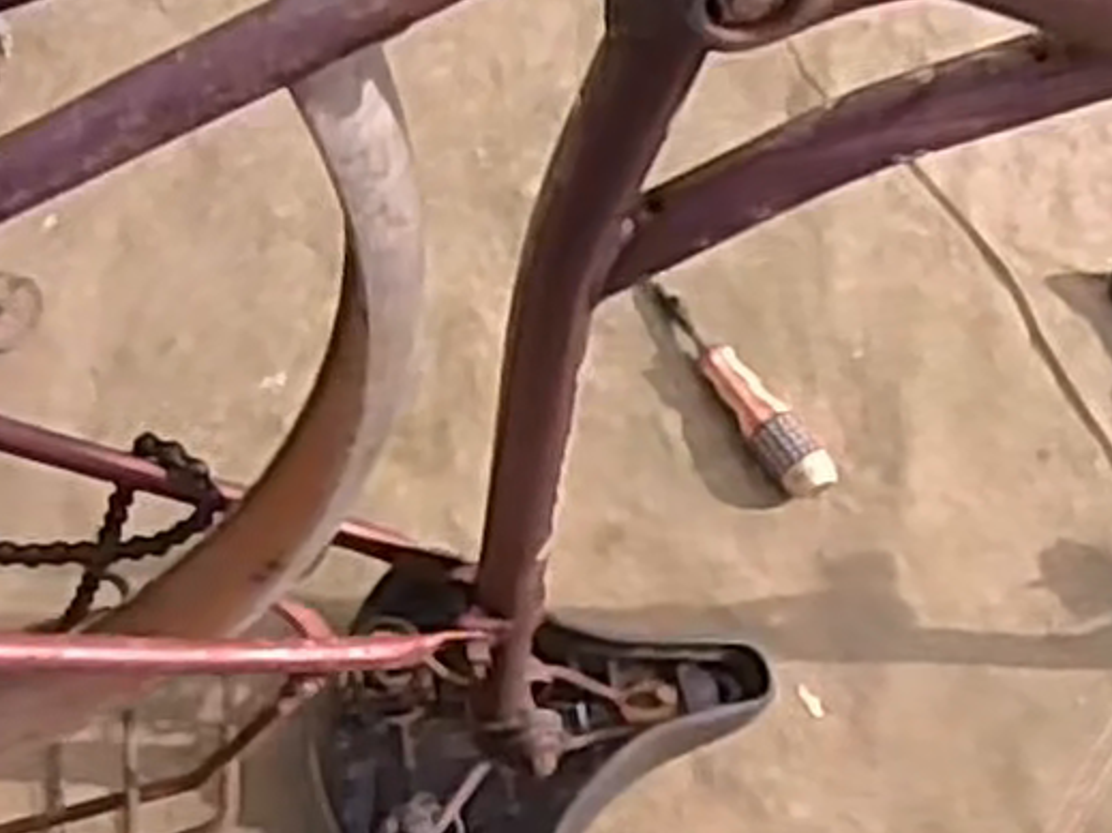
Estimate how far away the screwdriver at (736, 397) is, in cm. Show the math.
Opposite edges: (651, 282), (819, 493)
Physical span across the view: about 16.9 cm
Apparent span = sqrt((819 - 651)^2 + (493 - 282)^2) = 270 px
Focal length: about 1620 px
Distance = focal length * physical span / apparent span = 1620 * 16.9 / 270 = 101.4 cm
